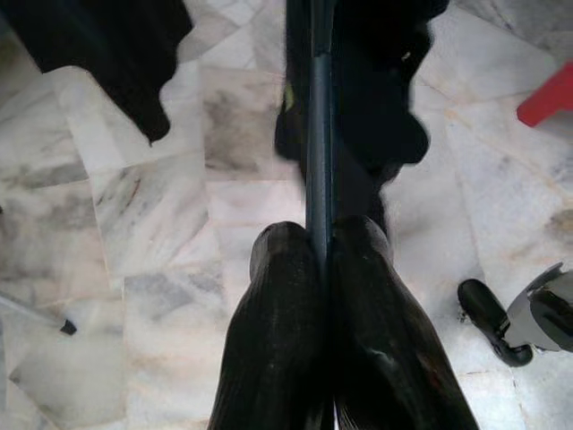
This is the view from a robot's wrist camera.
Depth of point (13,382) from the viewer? 87.5 centimeters
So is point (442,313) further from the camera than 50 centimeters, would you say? yep
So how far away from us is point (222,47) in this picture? 104.1 centimeters
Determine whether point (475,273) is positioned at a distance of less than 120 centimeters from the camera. yep
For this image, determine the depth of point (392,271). 7.0 centimeters
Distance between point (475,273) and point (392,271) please 80.9 centimeters
